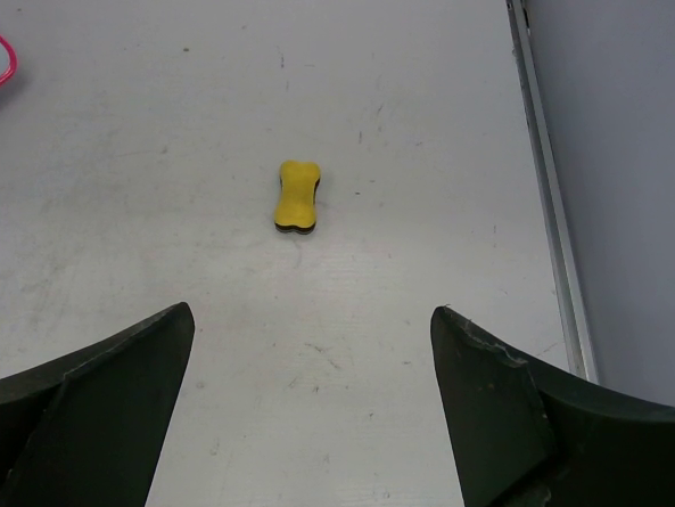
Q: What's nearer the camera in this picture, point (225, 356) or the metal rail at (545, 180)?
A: Point (225, 356).
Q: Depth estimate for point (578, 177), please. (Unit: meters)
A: Approximately 0.476 m.
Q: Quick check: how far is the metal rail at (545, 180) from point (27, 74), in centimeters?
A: Approximately 58.1 cm.
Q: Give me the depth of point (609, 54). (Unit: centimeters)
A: Approximately 44.1 cm.
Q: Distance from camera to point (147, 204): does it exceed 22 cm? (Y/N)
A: Y.
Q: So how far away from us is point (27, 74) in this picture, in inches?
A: Approximately 19.3 in.
